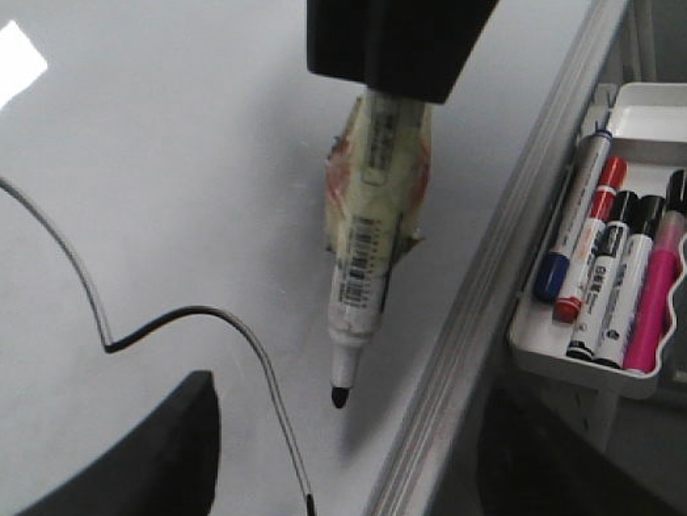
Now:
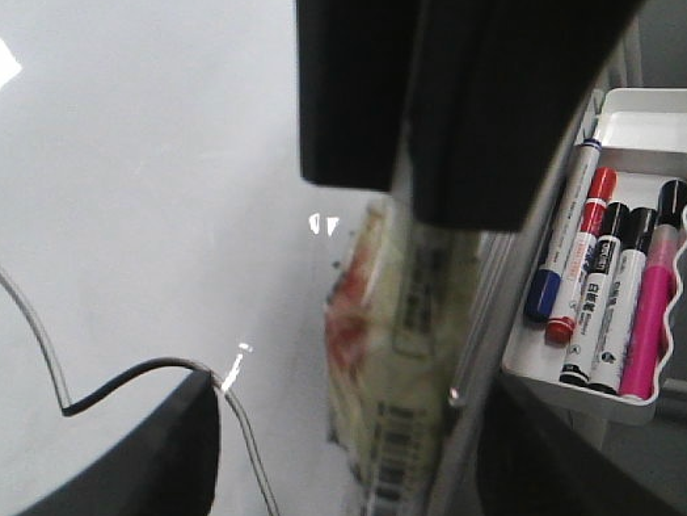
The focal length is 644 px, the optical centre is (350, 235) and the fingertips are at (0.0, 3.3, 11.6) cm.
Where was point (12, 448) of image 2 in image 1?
[60, 378]
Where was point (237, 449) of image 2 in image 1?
[260, 388]
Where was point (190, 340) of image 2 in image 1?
[219, 287]
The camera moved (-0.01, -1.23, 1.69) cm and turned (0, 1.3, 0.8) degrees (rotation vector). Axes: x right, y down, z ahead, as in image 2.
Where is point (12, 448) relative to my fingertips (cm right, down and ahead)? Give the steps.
In image 1: (60, 378)
Lens distortion: small
With the camera's turn undone = (60, 378) rotated by (0, -1.3, -0.8) degrees = (44, 384)
Shift in y = 384 - 448 = -64 px
Pixels from centre = 384 - 235 = 149 px
Depth = (focal length * move down - pixels from centre * move ahead) / shift = (644 * (-1.23) - 149 * 1.69) / (-64) = (-792.12 - 251.81) / (-64) = -1043.93 / (-64) = 16.3 cm
Right of the camera = (x - centre x) * depth / focal length = (12 - 350) * 16.3 / 644 = -8.6 cm
Down from the camera = (y - centre y) * depth / focal length = (448 - 235) * 16.3 / 644 = 5.4 cm
From the fingertips = (right, down, depth) - fingertips = (-8.6, 5.4, 16.3) - (0.0, 3.3, 11.6) = (-8.6, 2.1, 4.7) cm
Between the fingers? no
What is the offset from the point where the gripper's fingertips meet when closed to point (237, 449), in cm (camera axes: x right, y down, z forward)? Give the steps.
In image 1: (260, 388)
Lens distortion: small
With the camera's turn undone = (260, 388) rotated by (0, -1.3, -0.8) degrees = (247, 390)
Shift in y = 390 - 449 = -59 px
Pixels from centre = 390 - 235 = 155 px
Depth = (focal length * move down - pixels from centre * move ahead) / shift = (644 * (-1.23) - 155 * 1.69) / (-59) = (-792.12 - 261.95) / (-59) = -1054.07 / (-59) = 17.9 cm
Right of the camera = (x - centre x) * depth / focal length = (237 - 350) * 17.9 / 644 = -3.1 cm
Down from the camera = (y - centre y) * depth / focal length = (449 - 235) * 17.9 / 644 = 5.9 cm
From the fingertips = (right, down, depth) - fingertips = (-3.1, 5.9, 17.9) - (0.0, 3.3, 11.6) = (-3.1, 2.6, 6.3) cm
Between the fingers? no
